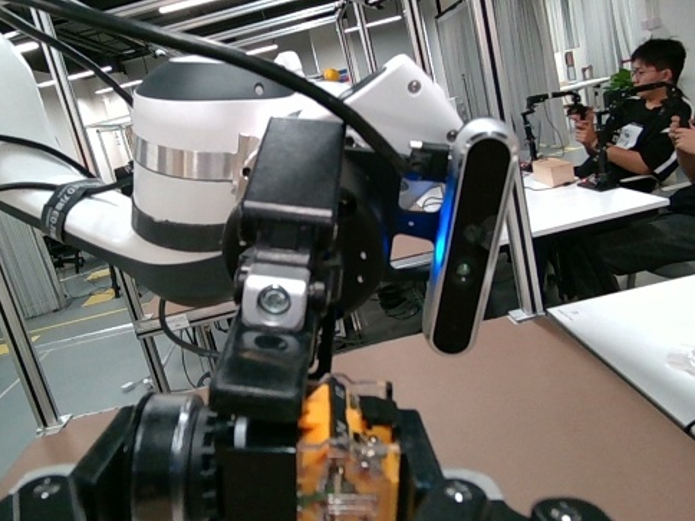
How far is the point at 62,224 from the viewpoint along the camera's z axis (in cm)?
36.3

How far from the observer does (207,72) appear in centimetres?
29.6

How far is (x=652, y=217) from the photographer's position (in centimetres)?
214.4

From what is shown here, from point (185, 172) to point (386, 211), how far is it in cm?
12.7

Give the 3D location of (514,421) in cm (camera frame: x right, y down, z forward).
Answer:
(27.1, 26.1, 93.7)

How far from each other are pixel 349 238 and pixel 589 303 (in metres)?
1.191

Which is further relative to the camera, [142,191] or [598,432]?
[598,432]

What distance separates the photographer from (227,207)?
1.063 feet

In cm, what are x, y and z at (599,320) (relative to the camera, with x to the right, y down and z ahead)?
(52.6, 12.5, 120.5)

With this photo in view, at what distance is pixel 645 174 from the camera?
259.1 centimetres

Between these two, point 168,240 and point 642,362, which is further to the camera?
point 642,362

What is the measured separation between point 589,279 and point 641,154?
0.852 metres

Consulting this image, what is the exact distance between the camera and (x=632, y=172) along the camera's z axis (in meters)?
2.622

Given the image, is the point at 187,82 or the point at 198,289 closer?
the point at 187,82

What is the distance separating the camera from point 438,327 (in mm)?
261

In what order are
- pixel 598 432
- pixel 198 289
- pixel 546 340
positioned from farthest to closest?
pixel 546 340
pixel 598 432
pixel 198 289

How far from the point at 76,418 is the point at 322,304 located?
134.2 centimetres

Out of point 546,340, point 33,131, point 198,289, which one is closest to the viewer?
point 198,289

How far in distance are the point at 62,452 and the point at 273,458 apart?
122.3 centimetres

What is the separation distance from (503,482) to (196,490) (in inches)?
30.34

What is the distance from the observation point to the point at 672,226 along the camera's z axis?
2095mm

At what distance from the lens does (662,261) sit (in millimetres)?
2109

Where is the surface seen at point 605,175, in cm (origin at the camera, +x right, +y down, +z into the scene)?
(107.3, -35.7, 237.2)
